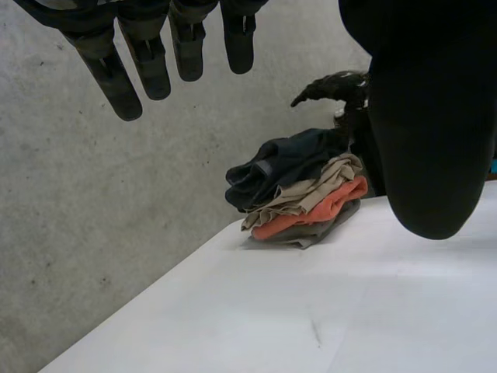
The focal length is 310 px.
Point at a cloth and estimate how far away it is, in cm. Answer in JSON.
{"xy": [352, 189], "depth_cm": 59.4}
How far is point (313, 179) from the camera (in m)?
0.566
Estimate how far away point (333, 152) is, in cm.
60.3
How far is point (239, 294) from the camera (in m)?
0.529
